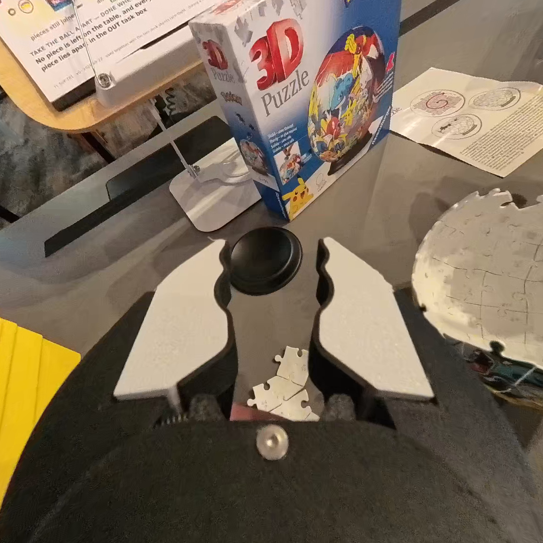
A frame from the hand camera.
Compare the depth of the partly built ball shell seen at (500, 287) and the leaflet seen at (483, 117); which is closer to the camera?
1) the partly built ball shell
2) the leaflet
1) the partly built ball shell
closer to camera: the spot at (252, 187) or the yellow bin seen at (5, 388)?
1) the yellow bin seen at (5, 388)
2) the spot at (252, 187)
1) the yellow bin seen at (5, 388)
How far is the spot at (495, 42) from me, looking through this camera?
1) 48 inches
2) 27 inches
3) 15 inches
3) 15 inches
Need depth of the puzzle box seen at (316, 87) from the camera.
1) 5 inches
2) 9 inches
3) 3 inches
4) 15 inches
2) 9 inches
